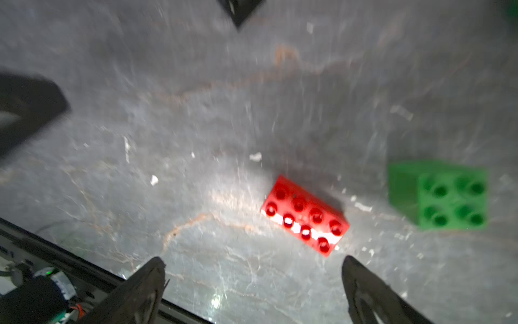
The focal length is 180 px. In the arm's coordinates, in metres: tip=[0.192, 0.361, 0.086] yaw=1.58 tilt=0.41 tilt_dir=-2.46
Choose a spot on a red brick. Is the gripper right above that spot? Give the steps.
Red brick: pixel (305, 215)
Where the gripper would land: (272, 218)
Offset right in the picture ≈ 0.026 m
Offset up in the picture ≈ 0.004 m
Picture right, in the arm's axes = (cos(yaw), sin(yaw)) = (cos(1.58), sin(1.58)) = (-0.009, 1.000)
Picture up, in the arm's axes = (-sin(yaw), cos(yaw)) = (-1.000, -0.009)
Move = offset right × picture right + offset up × picture up = 0.026 × (-0.009, 1.000) + 0.004 × (-1.000, -0.009) = (-0.004, 0.026) m
Goal = tip + move = (0.192, 0.361) + (-0.004, 0.026) = (0.188, 0.387) m
Length of the move = √((-0.004)² + 0.026²) = 0.026 m
Lined up (within 0.02 m)? 0.026 ≥ 0.02, so no
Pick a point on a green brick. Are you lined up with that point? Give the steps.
Green brick: pixel (445, 193)
Where the gripper would land: (272, 218)
Offset right in the picture ≈ 0.103 m
Offset up in the picture ≈ 0.031 m
Picture right, in the arm's axes = (cos(yaw), sin(yaw)) = (cos(1.58), sin(1.58)) = (-0.009, 1.000)
Picture up, in the arm's axes = (-sin(yaw), cos(yaw)) = (-1.000, -0.009)
Move = offset right × picture right + offset up × picture up = 0.103 × (-0.009, 1.000) + 0.031 × (-1.000, -0.009) = (-0.032, 0.103) m
Goal = tip + move = (0.192, 0.361) + (-0.032, 0.103) = (0.160, 0.464) m
Length of the move = √((-0.032)² + 0.103²) = 0.108 m
Lined up (within 0.02 m)? 0.108 ≥ 0.02, so no
